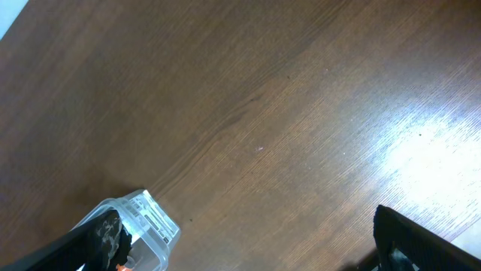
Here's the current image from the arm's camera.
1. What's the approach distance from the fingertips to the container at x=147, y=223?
About 21.2cm
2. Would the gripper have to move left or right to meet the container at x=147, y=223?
Left
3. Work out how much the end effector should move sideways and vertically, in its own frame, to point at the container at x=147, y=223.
14.1cm left and 20.9cm down
